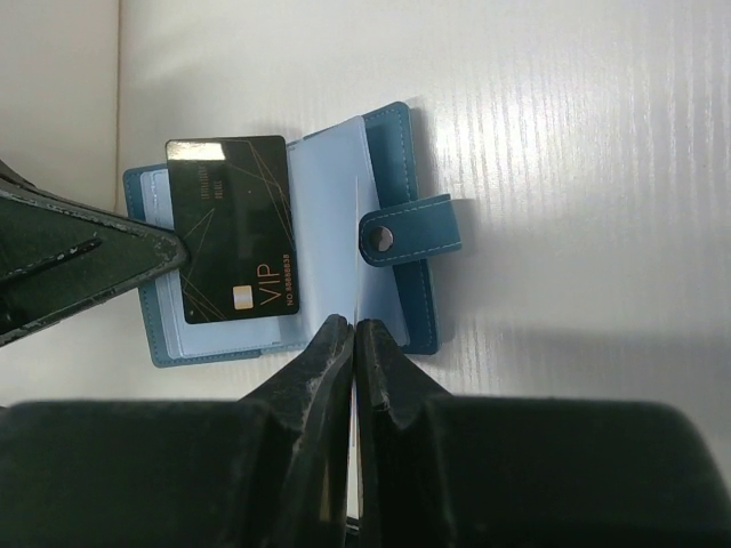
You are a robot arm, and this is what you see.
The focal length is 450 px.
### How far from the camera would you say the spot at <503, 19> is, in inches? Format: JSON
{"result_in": 6.4}

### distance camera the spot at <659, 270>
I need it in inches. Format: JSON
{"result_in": 5.8}

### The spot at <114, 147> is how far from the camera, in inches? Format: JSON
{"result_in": 11.3}

